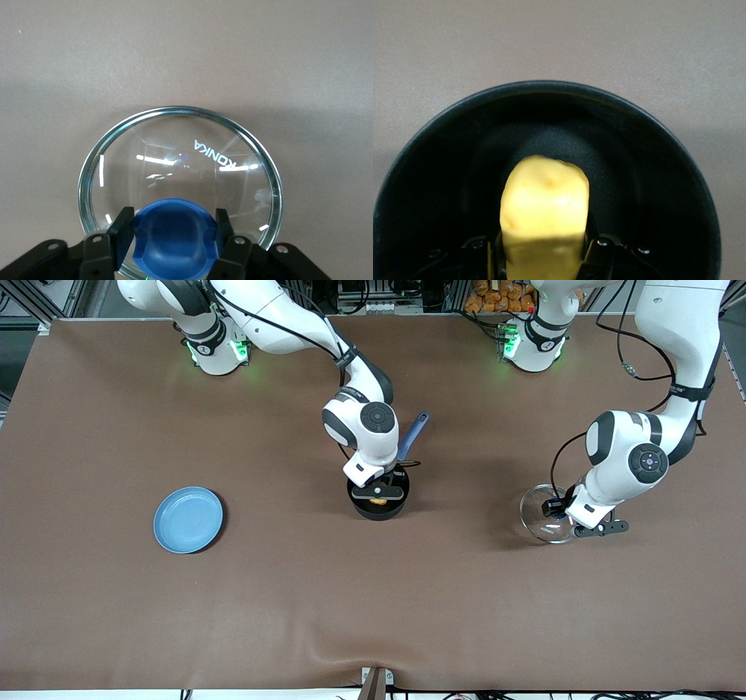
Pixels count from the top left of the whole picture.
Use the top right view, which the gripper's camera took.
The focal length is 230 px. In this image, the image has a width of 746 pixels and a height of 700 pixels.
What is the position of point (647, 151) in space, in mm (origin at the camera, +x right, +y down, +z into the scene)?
(58, 7, 150)

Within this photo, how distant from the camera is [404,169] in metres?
0.11

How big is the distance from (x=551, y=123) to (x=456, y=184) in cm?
8.9

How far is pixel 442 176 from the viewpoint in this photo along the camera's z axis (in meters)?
0.15

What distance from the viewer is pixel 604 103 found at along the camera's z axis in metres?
0.10

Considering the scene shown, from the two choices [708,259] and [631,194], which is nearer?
[708,259]

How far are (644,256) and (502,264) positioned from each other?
80mm

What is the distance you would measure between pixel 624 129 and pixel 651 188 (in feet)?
0.19

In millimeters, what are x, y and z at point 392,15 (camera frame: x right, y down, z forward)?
(-143, -107, 190)

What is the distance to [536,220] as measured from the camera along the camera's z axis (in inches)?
4.91

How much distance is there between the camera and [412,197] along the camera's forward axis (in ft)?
0.41

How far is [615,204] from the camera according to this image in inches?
7.49

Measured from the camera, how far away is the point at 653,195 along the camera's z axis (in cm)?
17.2

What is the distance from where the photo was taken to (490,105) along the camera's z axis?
11.3cm

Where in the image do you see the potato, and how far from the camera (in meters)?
(543, 216), 0.125 meters

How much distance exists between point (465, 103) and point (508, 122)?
80 mm

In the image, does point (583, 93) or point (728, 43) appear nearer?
point (583, 93)

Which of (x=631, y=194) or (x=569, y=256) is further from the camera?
(x=631, y=194)
